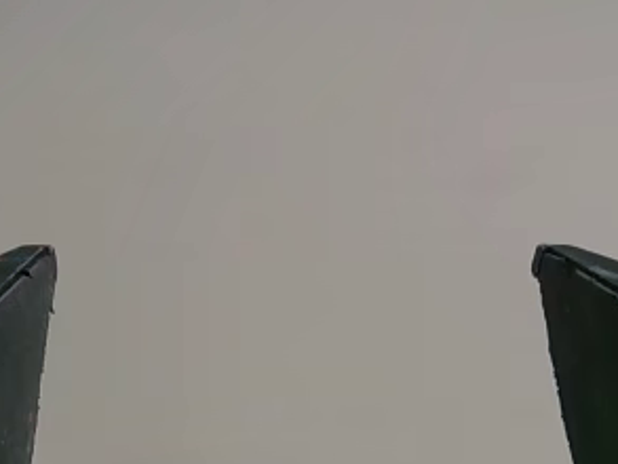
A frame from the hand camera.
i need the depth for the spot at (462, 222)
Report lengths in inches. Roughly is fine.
about 12 in
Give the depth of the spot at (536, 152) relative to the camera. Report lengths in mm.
about 336 mm
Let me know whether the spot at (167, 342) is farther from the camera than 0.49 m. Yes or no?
no
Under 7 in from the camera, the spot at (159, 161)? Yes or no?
no
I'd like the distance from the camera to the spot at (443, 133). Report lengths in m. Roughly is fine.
about 0.34 m
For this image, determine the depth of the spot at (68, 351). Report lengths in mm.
about 237 mm
